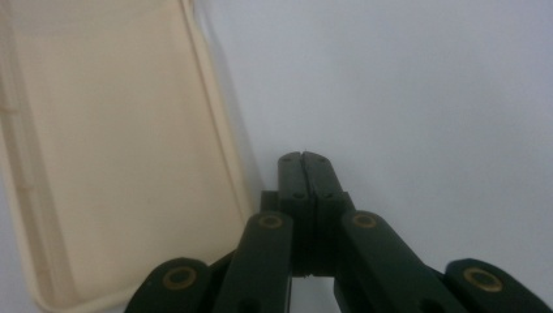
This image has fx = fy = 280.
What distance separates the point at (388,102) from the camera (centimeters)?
12.5 cm
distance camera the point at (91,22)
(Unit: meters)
0.121 m
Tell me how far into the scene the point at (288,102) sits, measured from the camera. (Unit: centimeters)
12.2 cm
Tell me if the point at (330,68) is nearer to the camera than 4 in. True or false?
false
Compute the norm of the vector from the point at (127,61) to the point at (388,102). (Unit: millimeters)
114 mm
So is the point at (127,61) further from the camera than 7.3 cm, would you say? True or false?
true
